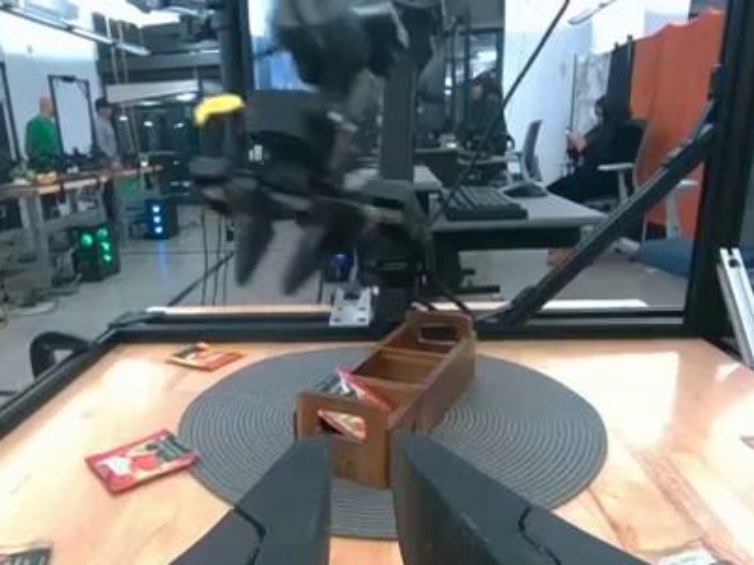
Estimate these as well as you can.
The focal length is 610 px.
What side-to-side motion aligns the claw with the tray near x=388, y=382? right: 0.066 m
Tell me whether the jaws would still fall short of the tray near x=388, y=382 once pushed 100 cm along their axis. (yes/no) no
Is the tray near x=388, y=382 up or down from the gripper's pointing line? down
